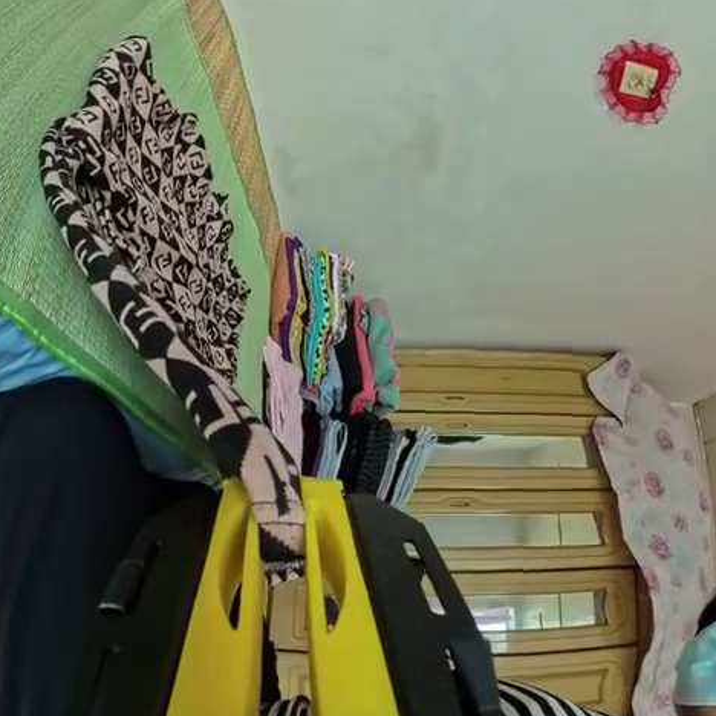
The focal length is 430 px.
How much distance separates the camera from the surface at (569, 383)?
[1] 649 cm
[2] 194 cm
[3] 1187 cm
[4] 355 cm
[2] 194 cm
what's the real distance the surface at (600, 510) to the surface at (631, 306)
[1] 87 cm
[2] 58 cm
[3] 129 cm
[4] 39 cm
[1] 87 cm
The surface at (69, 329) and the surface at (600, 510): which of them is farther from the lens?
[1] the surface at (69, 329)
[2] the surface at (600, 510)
[2] the surface at (600, 510)
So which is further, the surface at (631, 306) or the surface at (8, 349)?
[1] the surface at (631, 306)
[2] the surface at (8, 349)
[1] the surface at (631, 306)
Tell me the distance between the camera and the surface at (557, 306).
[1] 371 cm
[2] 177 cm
[2] 177 cm
